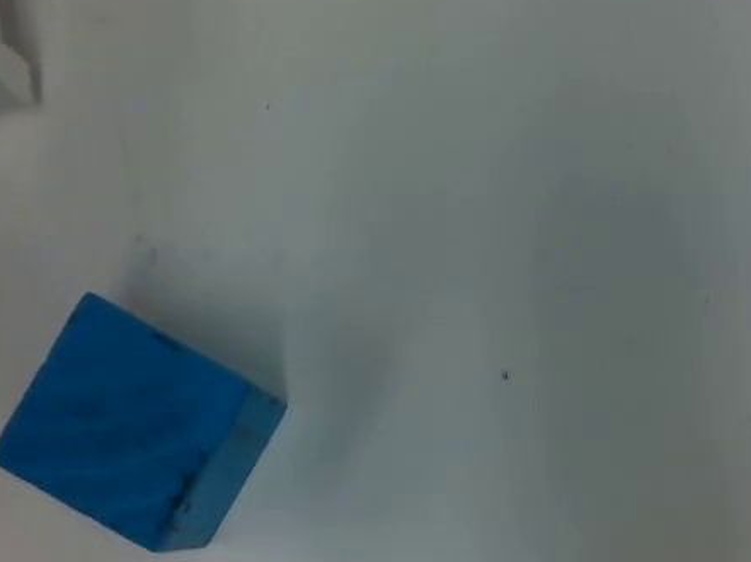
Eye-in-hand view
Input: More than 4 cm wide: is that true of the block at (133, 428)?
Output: yes
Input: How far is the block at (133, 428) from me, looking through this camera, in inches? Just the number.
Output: 10.3
